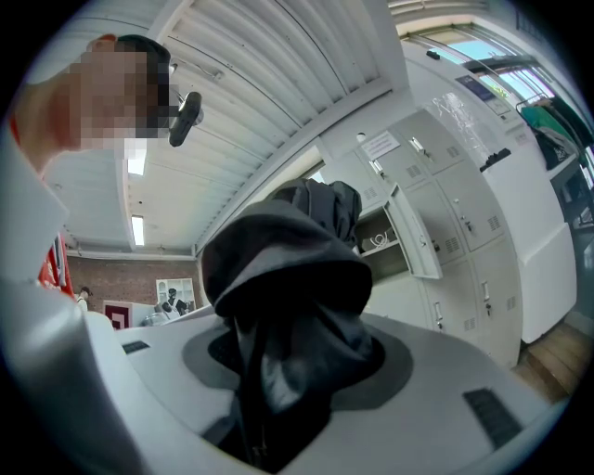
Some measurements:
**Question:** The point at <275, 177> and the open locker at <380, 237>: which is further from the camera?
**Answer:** point at <275, 177>

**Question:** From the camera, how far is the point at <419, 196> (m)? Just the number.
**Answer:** 0.601

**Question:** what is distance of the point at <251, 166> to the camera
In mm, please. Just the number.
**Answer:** 2008

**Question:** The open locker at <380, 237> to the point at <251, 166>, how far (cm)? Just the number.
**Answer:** 206.2

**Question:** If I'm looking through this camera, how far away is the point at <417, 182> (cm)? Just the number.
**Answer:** 60.5

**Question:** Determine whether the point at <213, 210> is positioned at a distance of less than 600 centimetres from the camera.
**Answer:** Yes

